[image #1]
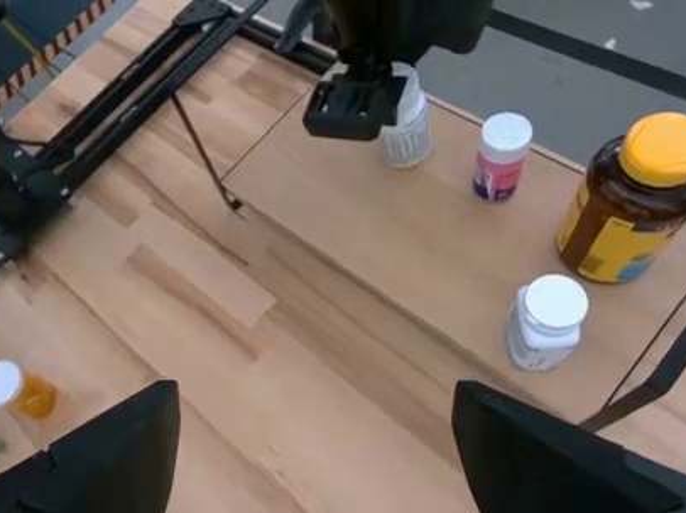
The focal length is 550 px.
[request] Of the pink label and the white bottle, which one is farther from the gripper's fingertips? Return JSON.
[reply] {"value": "pink label"}
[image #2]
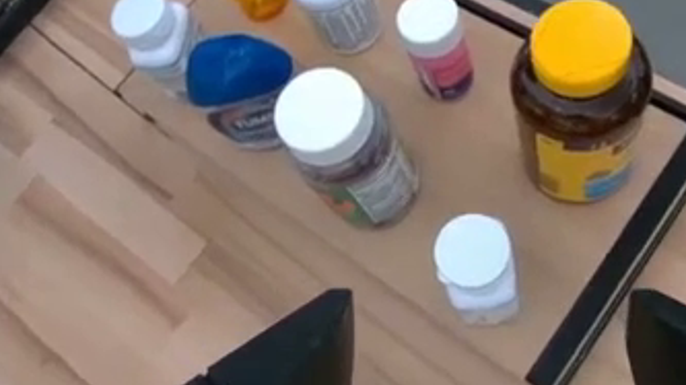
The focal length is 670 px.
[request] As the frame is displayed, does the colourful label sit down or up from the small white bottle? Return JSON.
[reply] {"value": "up"}
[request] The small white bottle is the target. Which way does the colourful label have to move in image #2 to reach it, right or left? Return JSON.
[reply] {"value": "left"}
